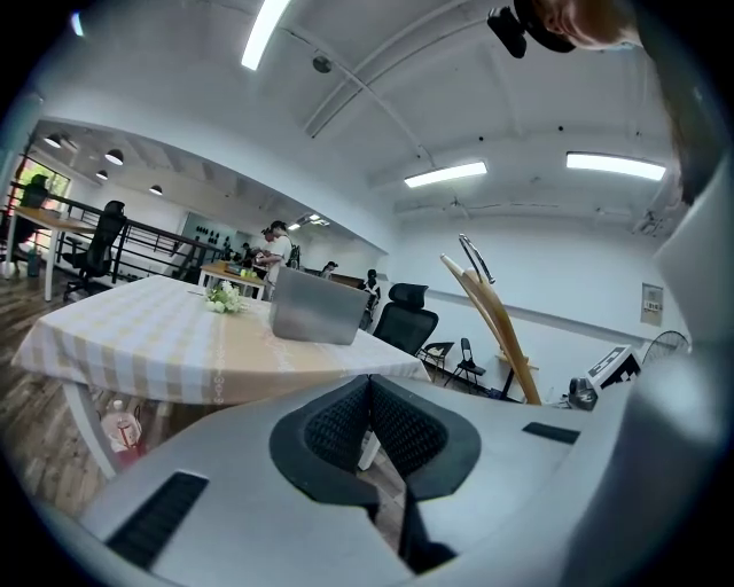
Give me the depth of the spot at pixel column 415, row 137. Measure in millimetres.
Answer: That's 1989 mm.
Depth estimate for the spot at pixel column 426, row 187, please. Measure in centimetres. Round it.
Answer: About 317 cm.
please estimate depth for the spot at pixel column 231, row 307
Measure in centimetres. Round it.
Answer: Close to 59 cm.
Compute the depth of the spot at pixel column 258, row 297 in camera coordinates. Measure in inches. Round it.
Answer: Close to 80 in.
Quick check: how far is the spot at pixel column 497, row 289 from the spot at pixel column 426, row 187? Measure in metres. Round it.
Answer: 2.47 m or so.
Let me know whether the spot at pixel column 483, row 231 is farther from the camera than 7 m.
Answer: No
